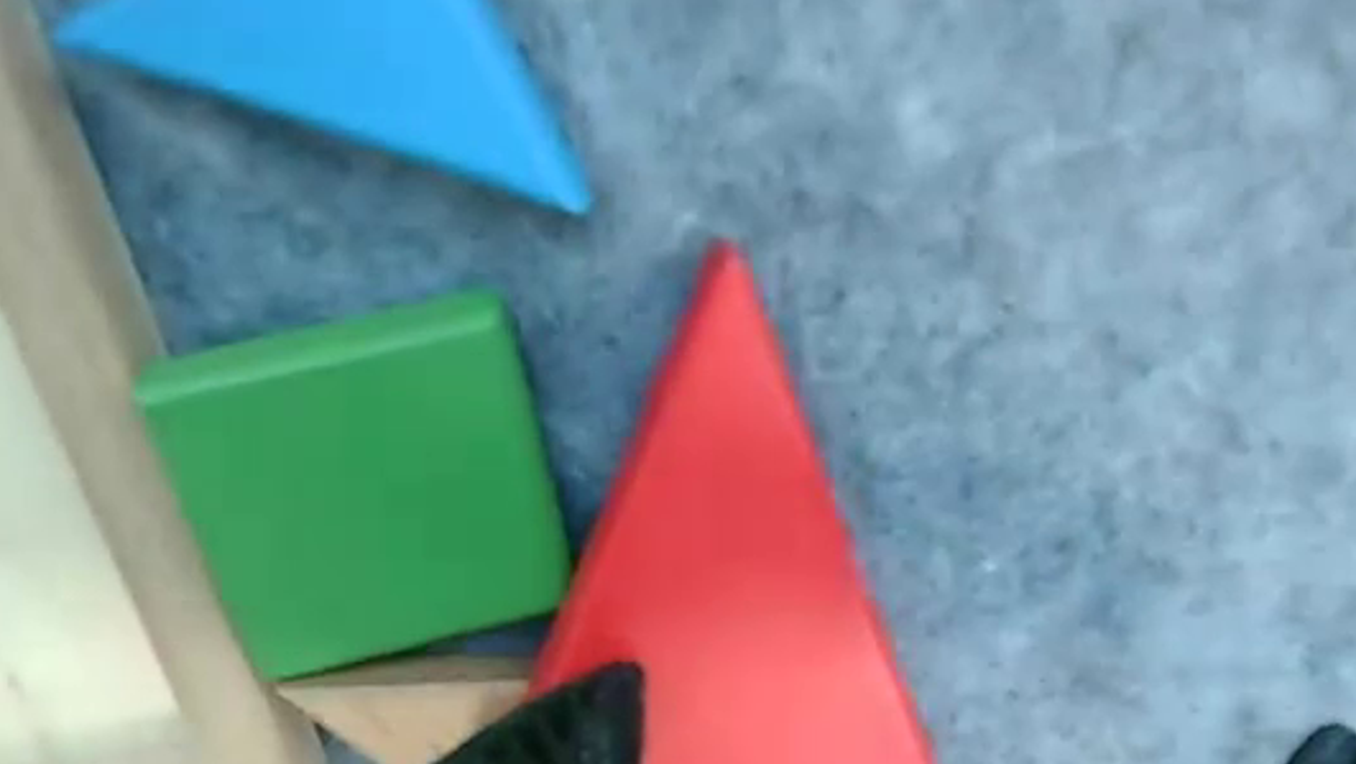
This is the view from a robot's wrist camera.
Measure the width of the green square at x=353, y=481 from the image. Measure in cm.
3.6 cm

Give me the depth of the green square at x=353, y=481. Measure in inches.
4.4 in

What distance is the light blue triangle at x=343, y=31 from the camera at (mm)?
93 mm

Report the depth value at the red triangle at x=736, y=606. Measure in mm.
120 mm

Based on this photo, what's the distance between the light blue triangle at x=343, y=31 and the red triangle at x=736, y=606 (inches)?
2.6 in

